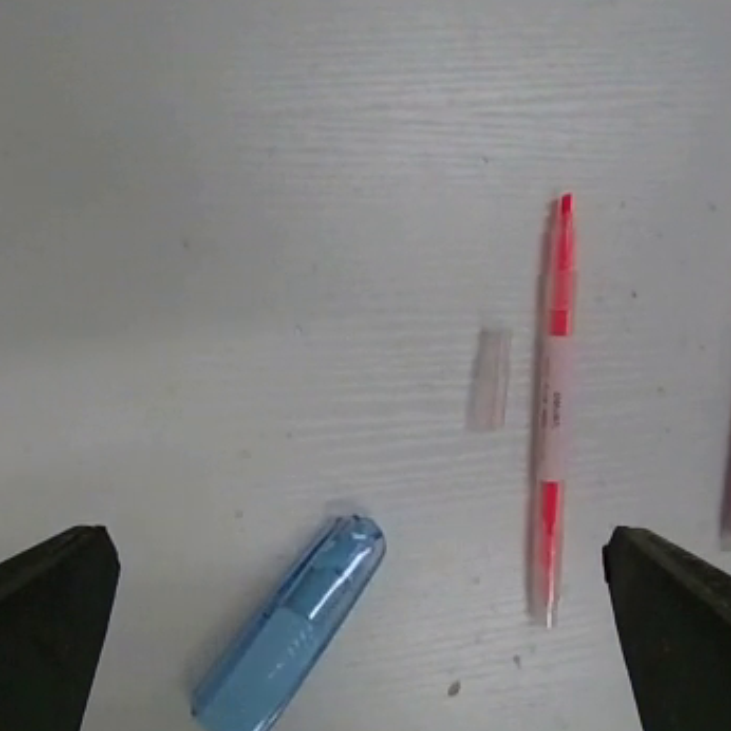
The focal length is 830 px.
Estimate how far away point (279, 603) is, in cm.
26.4
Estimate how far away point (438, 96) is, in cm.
25.5
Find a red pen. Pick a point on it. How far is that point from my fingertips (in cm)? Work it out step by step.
Where the fingertips would meet: at (360, 543), depth ≈ 14.9 cm
Red pen: at (558, 313), depth ≈ 27.0 cm
Forward = object depth - fingertip depth = 27.0 - 14.9 = 12.1 cm
Right of the fingertips ≈ 6.0 cm
Down from the fingertips ≈ -6.2 cm
Total distance = √(forward² + right² + down²) = √(12.1² + 6.0² + (-6.2)²) = 14.9 cm
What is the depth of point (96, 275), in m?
0.24
